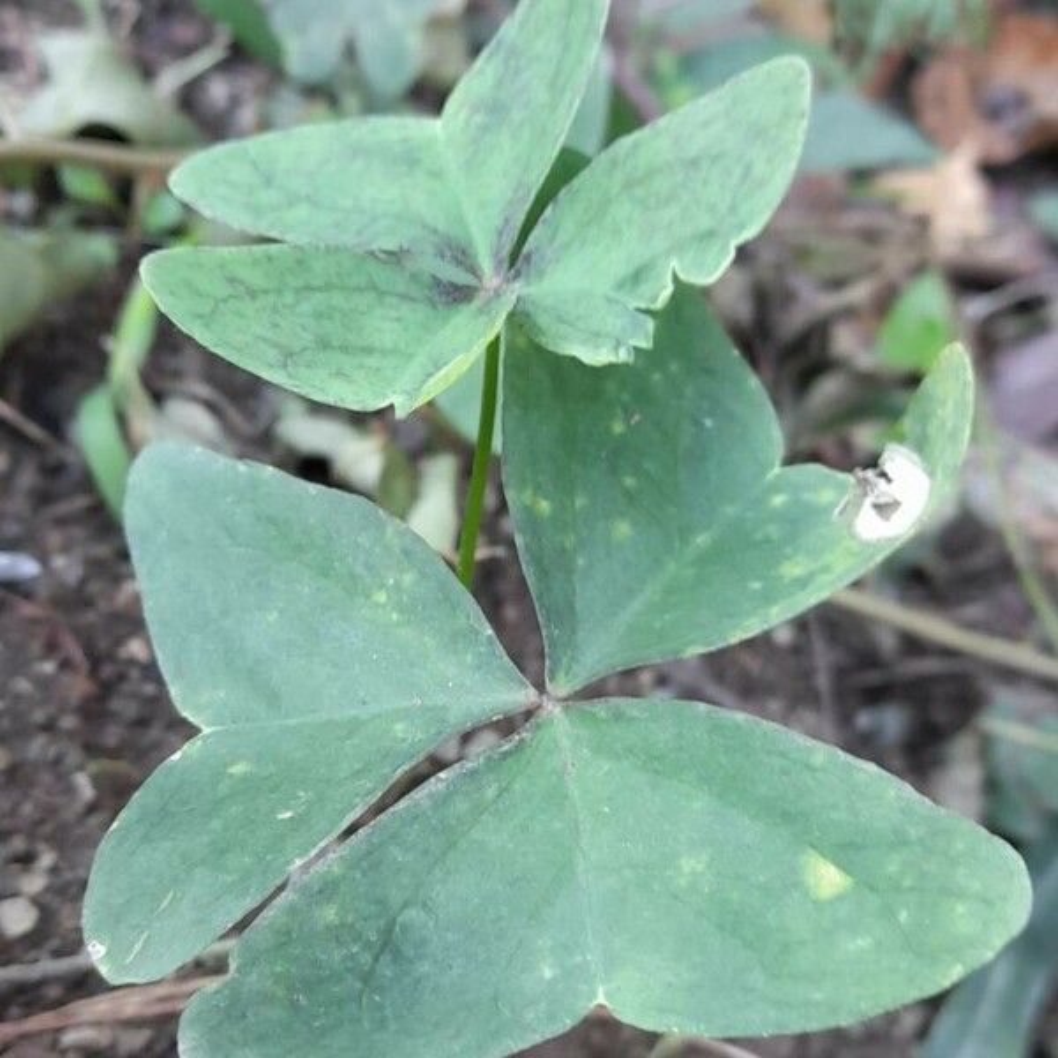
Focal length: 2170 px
the dead leaf near x=946, y=198 width across ... 1.4 cm
the green leaflet near x=618, y=898 real-world length ... 4.7 cm
3D distance between the plant stalk near x=480, y=466 and the green leaflet near x=618, y=898 ... 3.1 cm
